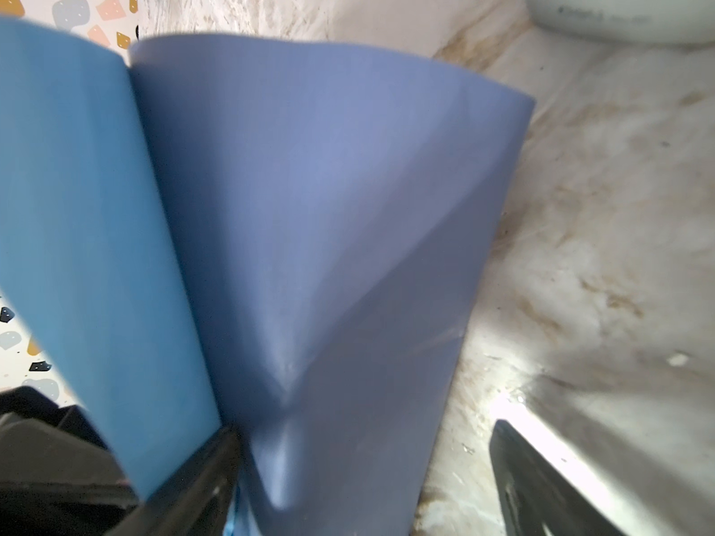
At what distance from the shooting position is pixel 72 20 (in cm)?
49.4

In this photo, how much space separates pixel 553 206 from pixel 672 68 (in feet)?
0.126

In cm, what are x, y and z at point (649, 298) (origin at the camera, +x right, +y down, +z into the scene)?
(7.8, 0.8, 7.8)

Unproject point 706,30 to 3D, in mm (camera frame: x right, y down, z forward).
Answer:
(77, -49, 63)

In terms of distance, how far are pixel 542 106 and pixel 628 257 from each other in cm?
4.9

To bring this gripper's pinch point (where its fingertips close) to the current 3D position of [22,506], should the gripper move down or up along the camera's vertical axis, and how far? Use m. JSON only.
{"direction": "down", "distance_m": 0.026}

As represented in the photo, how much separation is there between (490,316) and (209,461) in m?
0.097

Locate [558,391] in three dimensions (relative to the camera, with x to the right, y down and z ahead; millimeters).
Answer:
(65, 37, 95)

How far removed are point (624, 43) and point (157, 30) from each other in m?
0.535

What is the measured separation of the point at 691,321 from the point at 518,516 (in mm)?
64

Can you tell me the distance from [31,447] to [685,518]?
0.197 meters

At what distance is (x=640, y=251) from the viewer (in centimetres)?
7.8

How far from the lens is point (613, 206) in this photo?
8.1cm

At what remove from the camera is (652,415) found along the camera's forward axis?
0.259 ft

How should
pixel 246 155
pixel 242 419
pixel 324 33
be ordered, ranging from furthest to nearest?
pixel 324 33 > pixel 242 419 > pixel 246 155

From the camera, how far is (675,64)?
0.071 m

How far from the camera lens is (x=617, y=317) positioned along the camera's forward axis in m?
0.083

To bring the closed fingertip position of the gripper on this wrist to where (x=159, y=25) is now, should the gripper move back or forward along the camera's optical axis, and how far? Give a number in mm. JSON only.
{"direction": "forward", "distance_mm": 310}

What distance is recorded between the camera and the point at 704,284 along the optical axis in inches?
2.76

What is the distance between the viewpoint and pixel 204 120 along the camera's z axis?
0.216 feet

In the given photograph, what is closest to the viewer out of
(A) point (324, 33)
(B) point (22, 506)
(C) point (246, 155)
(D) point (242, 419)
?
(C) point (246, 155)

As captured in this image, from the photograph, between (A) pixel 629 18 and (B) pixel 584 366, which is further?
(B) pixel 584 366

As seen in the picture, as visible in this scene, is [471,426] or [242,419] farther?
[471,426]

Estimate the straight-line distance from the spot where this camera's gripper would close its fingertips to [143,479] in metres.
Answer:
0.056

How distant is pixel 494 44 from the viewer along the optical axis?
10.1 centimetres

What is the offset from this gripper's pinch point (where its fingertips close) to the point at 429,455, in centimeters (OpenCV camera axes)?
(3.0, 2.7, 3.7)

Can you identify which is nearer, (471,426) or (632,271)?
(632,271)
